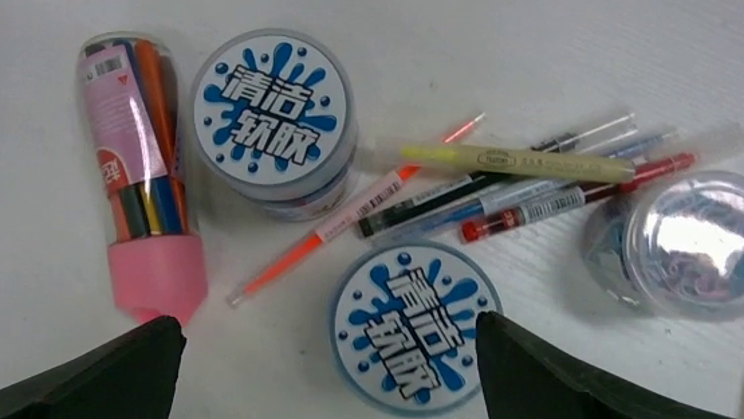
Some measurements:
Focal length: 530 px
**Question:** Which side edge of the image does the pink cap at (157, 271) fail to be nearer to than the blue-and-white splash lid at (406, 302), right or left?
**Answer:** right

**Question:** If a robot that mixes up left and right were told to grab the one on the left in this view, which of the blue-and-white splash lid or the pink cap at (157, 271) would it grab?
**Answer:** the blue-and-white splash lid

